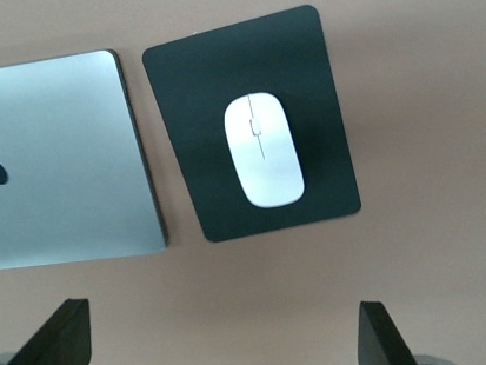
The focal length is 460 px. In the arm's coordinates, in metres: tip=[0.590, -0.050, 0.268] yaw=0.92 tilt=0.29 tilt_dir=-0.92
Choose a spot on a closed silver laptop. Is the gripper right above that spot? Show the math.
Closed silver laptop: pixel (5, 164)
Where the gripper would land: (265, 102)
Error right in the picture ≈ -0.257 m
Error up in the picture ≈ -0.064 m
Picture right, in the arm's axes = (cos(yaw), sin(yaw)) = (cos(0.92), sin(0.92)) = (0.606, 0.796)
Picture up, in the arm's axes = (-sin(yaw), cos(yaw)) = (-0.796, 0.606)
Move = error right × picture right + error up × picture up = -0.257 × (0.606, 0.796) + (-0.064) × (-0.796, 0.606) = (-0.105, -0.243) m
Target = tip + move = (0.590, -0.050) + (-0.105, -0.243) = (0.485, -0.293) m
Distance to move = √((-0.105)² + (-0.243)²) = 0.265 m
Lined up (within 0.02 m)? 0.265 ≥ 0.02, so no
